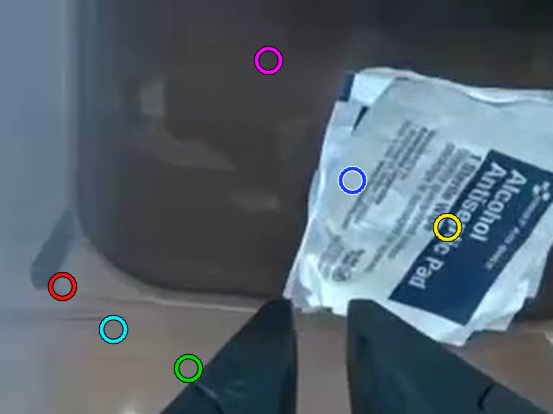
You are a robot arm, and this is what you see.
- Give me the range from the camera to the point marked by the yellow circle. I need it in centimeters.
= 13.1
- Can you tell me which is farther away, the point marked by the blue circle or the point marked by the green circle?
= point marked by the green circle
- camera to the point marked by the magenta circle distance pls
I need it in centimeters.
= 12.3
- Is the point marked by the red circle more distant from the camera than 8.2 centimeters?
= yes
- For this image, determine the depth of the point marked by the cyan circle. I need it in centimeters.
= 15.3
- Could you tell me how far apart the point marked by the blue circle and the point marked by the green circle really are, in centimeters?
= 6.6
